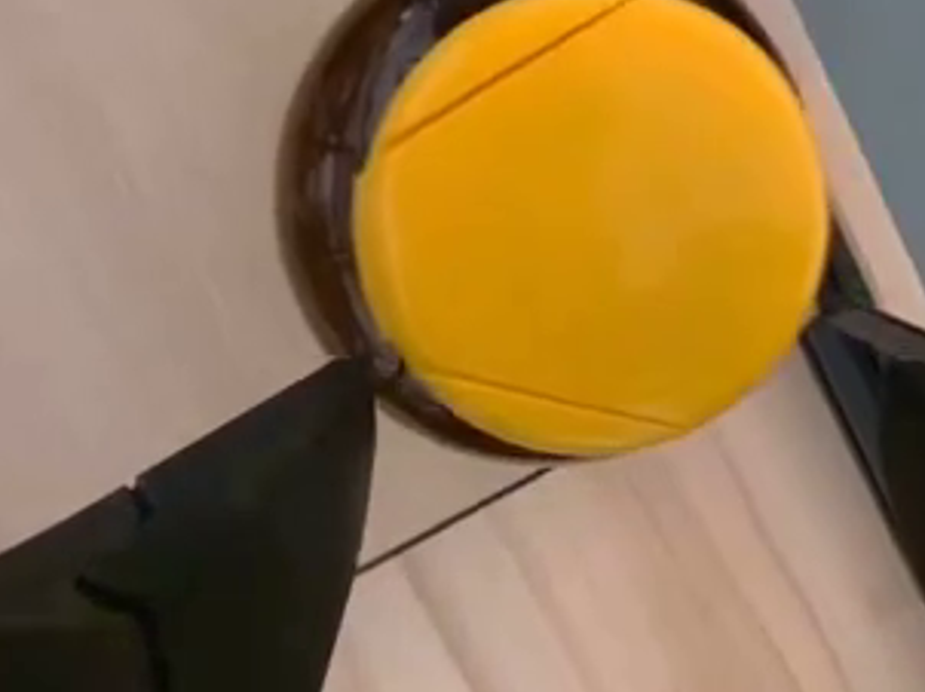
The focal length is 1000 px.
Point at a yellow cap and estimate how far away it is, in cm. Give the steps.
Position in the image: (595, 215)
Endpoints: (427, 384), (760, 50)
Span in pixels = sqrt((760 - 427)**2 + (384 - 50)**2) = 472 px
Actual span ~ 4.7 cm
Distance from the camera = focal length * actual span / span in pixels = 1000 * 4.7 / 472 = 10.0 cm
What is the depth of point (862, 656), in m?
0.308
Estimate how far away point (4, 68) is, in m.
0.220
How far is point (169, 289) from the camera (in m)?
0.229
